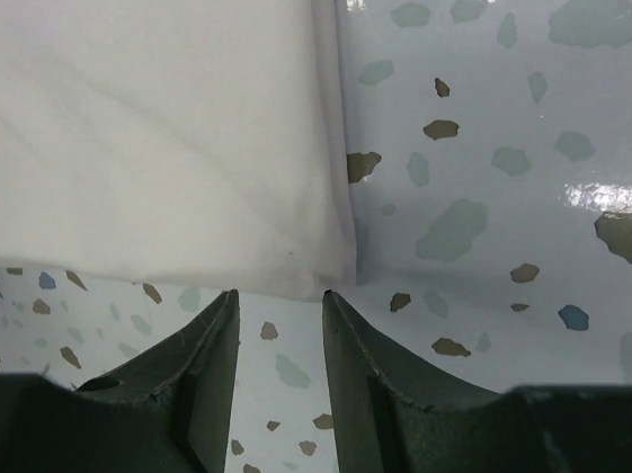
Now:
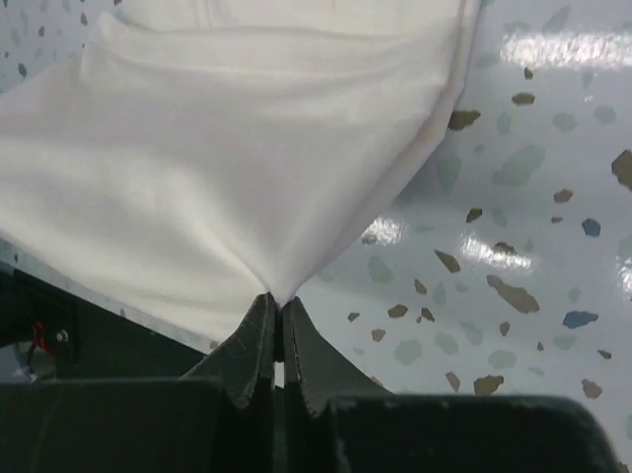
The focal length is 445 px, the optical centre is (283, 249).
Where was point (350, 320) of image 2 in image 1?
[271, 429]
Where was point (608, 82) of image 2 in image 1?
[573, 96]
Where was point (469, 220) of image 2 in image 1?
[394, 307]
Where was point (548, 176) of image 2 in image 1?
[497, 245]
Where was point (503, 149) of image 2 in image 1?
[424, 208]
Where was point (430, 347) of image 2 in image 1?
hidden
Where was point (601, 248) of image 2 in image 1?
[591, 346]
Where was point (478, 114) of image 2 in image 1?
[379, 158]
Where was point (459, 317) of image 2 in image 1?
hidden
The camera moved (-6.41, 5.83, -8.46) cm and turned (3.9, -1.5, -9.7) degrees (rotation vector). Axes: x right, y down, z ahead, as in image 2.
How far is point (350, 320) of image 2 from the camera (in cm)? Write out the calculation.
In image 1: (271, 429)
Lens distortion: small
With the camera's turn undone = (271, 429) rotated by (-3.9, 1.5, 9.7) degrees = (249, 461)
Shift in y = 461 - 320 = 141 px
Pixels from centre = 461 - 249 = 212 px
Depth = (focal length · move down - pixels from centre · move ahead) / shift = (445 · 5.83 - 212 · (-8.46)) / 141 = (2594.35 - (-1793.52)) / 141 = 4387.87 / 141 = 31.1 cm
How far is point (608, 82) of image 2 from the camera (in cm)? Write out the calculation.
In image 1: (573, 96)
Lens distortion: small
With the camera's turn undone = (573, 96) rotated by (-3.9, 1.5, 9.7) degrees = (604, 178)
Shift in y = 178 - 82 = 96 px
Pixels from centre = 178 - 249 = -71 px
Depth = (focal length · move down - pixels from centre · move ahead) / shift = (445 · 5.83 - (-71) · (-8.46)) / 96 = (2594.35 - 600.66) / 96 = 1993.69 / 96 = 20.8 cm
